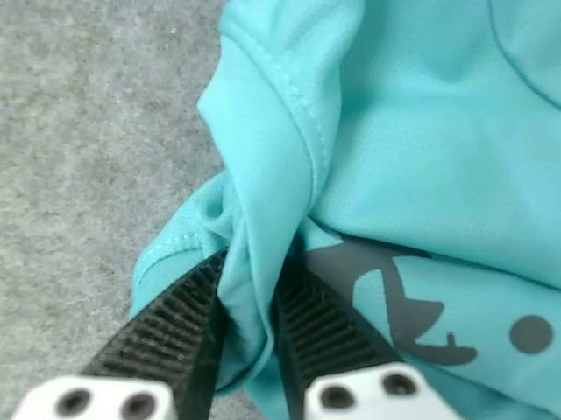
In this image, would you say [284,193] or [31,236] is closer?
[284,193]

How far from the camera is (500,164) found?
114 millimetres

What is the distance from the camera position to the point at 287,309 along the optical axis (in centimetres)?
9.9

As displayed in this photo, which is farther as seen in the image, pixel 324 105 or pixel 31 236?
pixel 31 236

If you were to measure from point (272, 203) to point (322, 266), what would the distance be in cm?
3.1

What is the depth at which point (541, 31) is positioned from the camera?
0.112 meters

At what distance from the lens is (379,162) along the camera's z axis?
0.113m

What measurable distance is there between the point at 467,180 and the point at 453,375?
0.058 m

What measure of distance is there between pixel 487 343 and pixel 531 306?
16mm

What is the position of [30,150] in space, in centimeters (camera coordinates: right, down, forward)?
(-7.5, -1.7, 12.2)

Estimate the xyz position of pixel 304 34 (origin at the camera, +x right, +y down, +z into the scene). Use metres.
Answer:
(0.007, -0.042, 0.099)

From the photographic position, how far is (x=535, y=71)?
114 mm

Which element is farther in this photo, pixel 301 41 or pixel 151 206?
pixel 151 206

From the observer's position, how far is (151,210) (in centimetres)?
12.5

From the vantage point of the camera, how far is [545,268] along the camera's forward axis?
0.112 metres

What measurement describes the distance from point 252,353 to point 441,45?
0.104m

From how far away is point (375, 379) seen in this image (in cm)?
7.3

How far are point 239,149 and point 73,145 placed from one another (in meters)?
0.058

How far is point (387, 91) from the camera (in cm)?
11.7

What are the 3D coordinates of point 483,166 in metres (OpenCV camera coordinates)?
(0.059, -0.011, 0.113)

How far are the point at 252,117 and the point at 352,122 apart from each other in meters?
0.033
